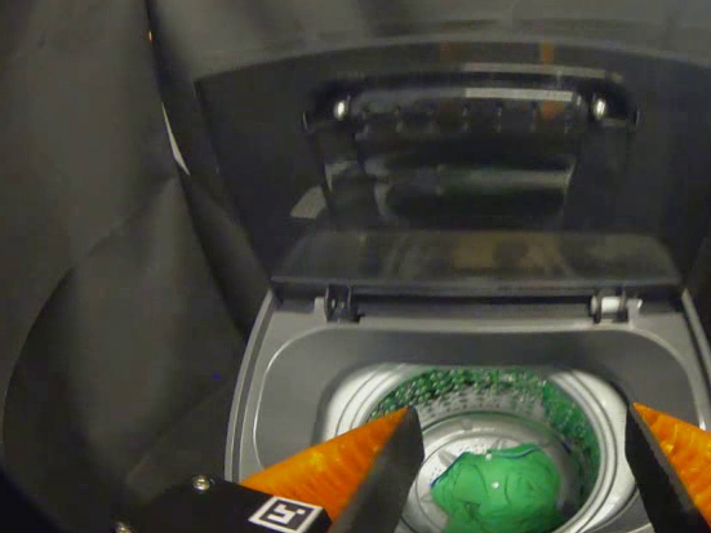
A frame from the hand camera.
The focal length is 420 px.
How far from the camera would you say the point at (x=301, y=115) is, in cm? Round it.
Close to 26 centimeters.
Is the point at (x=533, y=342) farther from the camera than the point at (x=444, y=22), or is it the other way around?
the point at (x=444, y=22)
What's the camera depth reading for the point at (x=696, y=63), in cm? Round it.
Maybe 15 centimeters.
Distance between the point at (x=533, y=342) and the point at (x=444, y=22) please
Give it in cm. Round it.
They're about 57 centimeters apart.
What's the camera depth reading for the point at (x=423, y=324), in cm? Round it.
35 centimeters.
